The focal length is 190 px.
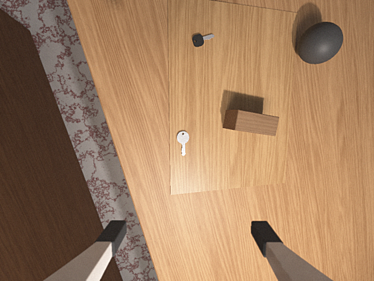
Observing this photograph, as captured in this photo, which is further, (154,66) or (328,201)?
(328,201)

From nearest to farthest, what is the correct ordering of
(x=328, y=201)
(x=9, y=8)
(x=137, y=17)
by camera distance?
(x=137, y=17), (x=328, y=201), (x=9, y=8)

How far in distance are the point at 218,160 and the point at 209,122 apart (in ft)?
0.238

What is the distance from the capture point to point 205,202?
37.2 cm

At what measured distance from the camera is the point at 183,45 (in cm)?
31.8

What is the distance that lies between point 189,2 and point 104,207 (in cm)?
111.8

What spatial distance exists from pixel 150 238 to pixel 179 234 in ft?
0.179

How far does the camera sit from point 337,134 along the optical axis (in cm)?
42.8

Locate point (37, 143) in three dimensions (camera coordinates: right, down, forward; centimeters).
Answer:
(-54.3, 1.2, 70.6)

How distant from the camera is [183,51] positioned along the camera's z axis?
32.0cm

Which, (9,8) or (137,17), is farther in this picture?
(9,8)

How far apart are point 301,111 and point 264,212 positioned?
0.224m

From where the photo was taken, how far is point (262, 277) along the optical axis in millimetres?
433

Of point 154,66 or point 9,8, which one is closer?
point 154,66

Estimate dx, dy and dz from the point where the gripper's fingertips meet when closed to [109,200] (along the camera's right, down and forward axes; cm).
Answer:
(-44.8, 29.4, 100.3)

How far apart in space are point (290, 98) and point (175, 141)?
24.2 cm

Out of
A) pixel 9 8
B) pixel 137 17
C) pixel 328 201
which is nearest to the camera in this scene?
pixel 137 17

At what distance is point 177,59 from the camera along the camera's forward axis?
31.9cm

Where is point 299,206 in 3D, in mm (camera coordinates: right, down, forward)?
(251, 147, 431)

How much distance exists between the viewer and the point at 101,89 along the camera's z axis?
300mm

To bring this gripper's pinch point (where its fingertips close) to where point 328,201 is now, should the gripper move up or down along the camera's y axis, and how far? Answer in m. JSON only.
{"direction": "down", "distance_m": 0.088}

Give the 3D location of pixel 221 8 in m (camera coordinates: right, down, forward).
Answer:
(0.057, -0.221, 0.324)

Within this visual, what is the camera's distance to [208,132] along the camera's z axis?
0.350 meters

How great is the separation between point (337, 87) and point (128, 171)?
17.92 inches

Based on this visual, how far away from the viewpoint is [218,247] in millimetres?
393

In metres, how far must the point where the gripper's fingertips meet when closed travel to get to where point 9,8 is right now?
1.295
